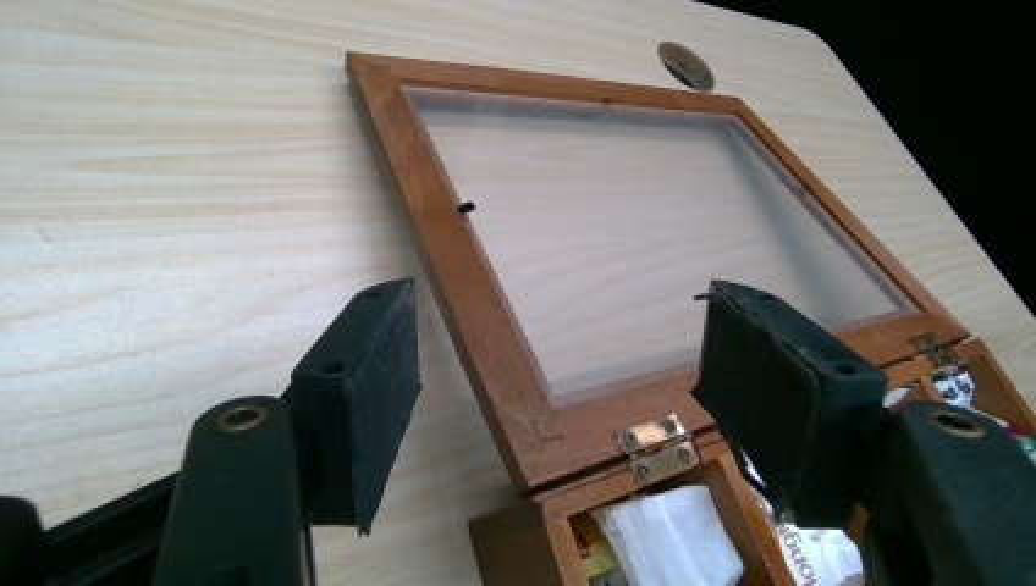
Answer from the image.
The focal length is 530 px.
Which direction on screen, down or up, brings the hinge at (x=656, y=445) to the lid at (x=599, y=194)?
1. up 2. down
1
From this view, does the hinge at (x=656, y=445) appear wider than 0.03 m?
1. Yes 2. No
2
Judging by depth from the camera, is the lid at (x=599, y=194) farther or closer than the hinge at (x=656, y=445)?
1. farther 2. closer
1
